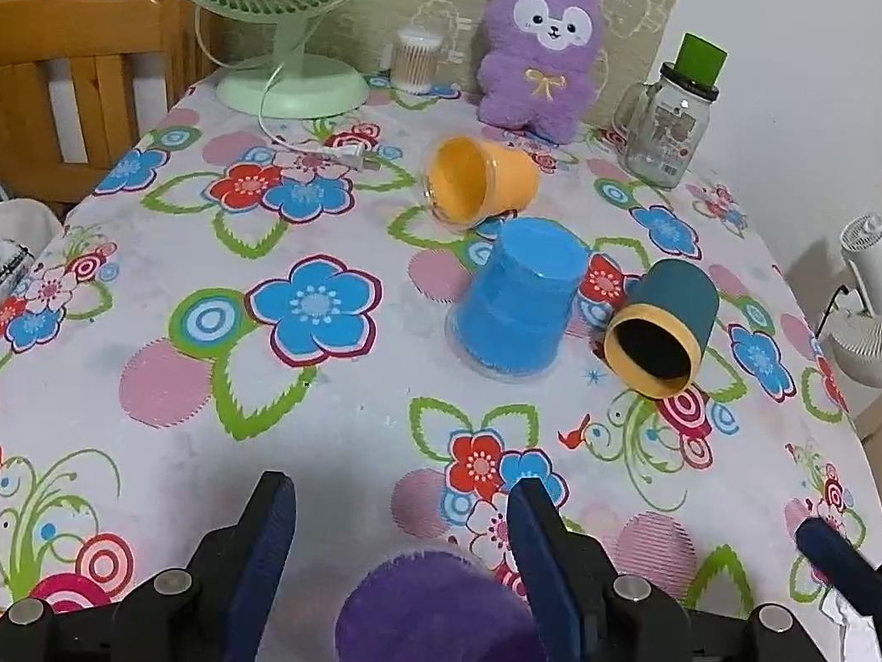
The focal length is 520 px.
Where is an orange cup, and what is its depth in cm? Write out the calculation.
Location: (473, 181)
Opposite edges: (424, 174), (533, 197)
Size in pixels = sqrt((533 - 424)**2 + (197 - 174)**2) = 111 px
Actual size ~ 9.1 cm
Depth = focal length * actual size / size in pixels = 520 * 9.1 / 111 = 42.6 cm
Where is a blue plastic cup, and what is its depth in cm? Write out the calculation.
Location: (510, 320)
Opposite edges: (484, 369), (565, 228)
Size in pixels = sqrt((565 - 484)**2 + (369 - 228)**2) = 163 px
Actual size ~ 9.5 cm
Depth = focal length * actual size / size in pixels = 520 * 9.5 / 163 = 30.3 cm
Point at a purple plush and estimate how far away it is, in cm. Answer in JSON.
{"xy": [542, 26], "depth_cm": 46.4}
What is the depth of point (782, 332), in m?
0.399
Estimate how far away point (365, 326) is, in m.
0.318
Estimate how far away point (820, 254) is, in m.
0.709
